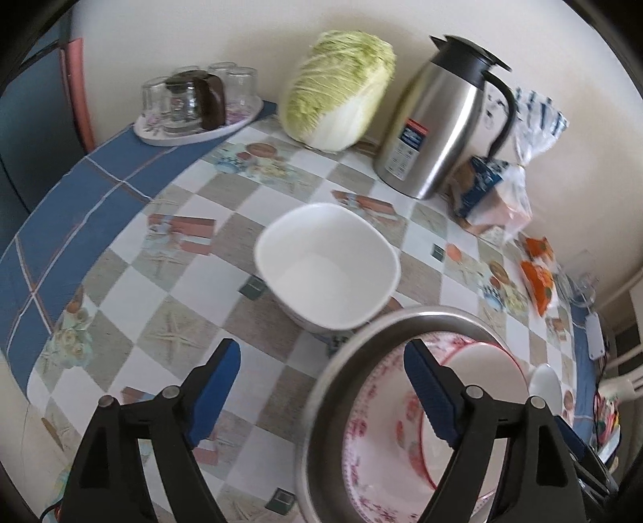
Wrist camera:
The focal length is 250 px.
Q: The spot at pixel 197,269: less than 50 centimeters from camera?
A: yes
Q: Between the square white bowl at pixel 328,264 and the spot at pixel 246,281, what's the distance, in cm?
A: about 8.7 centimeters
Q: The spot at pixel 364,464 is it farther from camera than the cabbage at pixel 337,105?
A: no
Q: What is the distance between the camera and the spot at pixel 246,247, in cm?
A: about 25.4 centimeters
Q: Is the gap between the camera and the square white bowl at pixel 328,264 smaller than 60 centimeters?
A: yes
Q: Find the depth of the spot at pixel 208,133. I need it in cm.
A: about 33.1 centimeters
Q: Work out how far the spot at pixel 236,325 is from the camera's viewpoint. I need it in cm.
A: about 21.2 centimeters
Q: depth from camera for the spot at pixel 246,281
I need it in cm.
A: about 23.6 centimeters
